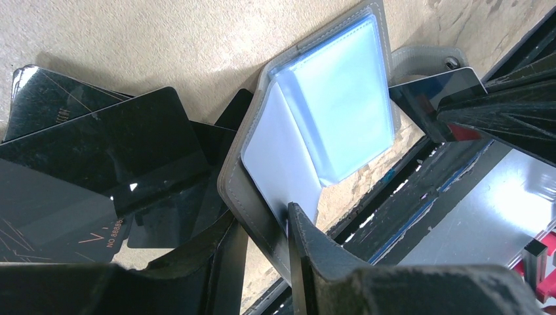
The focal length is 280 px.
the credit card at (436,92) horizontal side vs hand: right
the credit card at (436,92) distance along gripper axis: 7.3 cm
